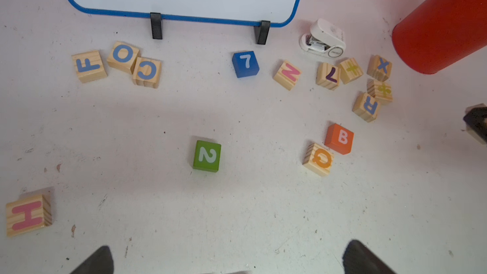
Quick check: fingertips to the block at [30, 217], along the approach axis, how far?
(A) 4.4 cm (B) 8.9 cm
(B) 8.9 cm

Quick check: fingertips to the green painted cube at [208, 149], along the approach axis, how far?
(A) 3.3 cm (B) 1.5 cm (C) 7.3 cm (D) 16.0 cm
(D) 16.0 cm

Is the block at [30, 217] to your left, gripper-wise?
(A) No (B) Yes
(B) Yes

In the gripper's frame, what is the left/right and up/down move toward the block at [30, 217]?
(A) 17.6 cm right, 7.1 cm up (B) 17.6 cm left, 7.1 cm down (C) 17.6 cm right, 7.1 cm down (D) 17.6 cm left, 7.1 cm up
(B) 17.6 cm left, 7.1 cm down

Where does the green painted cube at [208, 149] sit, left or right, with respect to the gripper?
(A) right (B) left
(B) left

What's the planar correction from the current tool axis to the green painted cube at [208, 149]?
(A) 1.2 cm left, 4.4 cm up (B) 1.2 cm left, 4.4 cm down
(B) 1.2 cm left, 4.4 cm down

